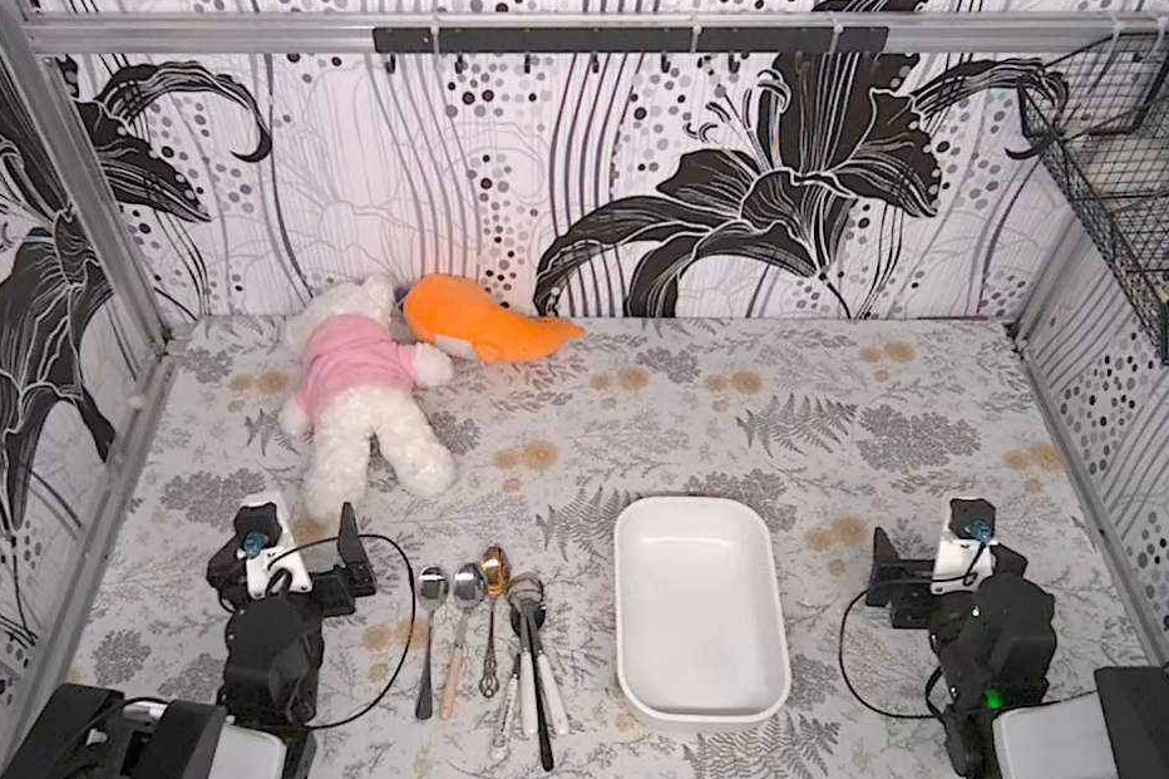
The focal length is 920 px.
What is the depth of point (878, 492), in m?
1.068
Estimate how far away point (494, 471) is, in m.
1.092
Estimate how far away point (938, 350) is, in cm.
121.6
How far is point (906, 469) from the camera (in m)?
1.090
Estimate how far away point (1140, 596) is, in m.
1.033
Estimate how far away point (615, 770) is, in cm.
86.8
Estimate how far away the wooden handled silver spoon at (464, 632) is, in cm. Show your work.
Real span ~ 14.5 cm
Endpoints: (457, 703), (471, 562)
Span in the image = sqrt((471 - 457)**2 + (703 - 562)**2) = 142 px
Depth = focal length * real span / span in the image = 920 * 14.5 / 142 = 93.9 cm
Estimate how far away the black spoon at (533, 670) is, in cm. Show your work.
Real span ~ 19.8 cm
Endpoints: (525, 576), (541, 765)
Span in the image = sqrt((541 - 525)**2 + (765 - 576)**2) = 190 px
Depth = focal length * real span / span in the image = 920 * 19.8 / 190 = 95.9 cm
